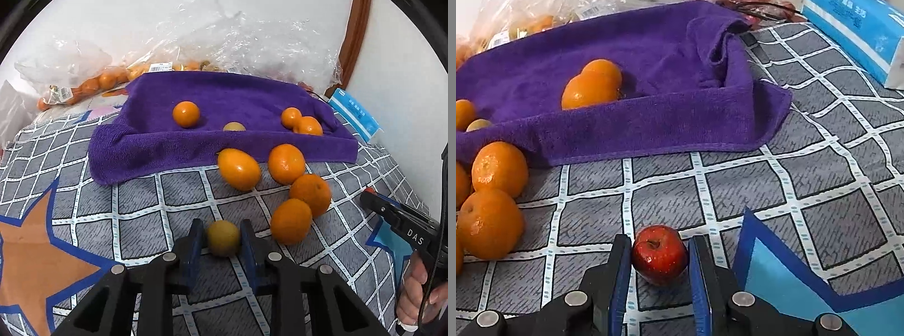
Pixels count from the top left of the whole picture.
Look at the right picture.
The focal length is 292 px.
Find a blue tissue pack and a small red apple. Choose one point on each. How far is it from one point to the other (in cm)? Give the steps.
Blue tissue pack: at (872, 30), depth: about 18.0 cm
Small red apple: at (659, 259), depth: about 10.4 cm
Offset in the image plane: about 24.0 cm
Depth offset = 18.0 - 10.4 = 7.6 cm
Total distance = sqrt(offset in the image plane^2 + depth offset^2) = sqrt(24.0^2 + 7.6^2) = 25.2 cm
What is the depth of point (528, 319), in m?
0.068
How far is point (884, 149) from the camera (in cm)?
14.3
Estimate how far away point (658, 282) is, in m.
0.108
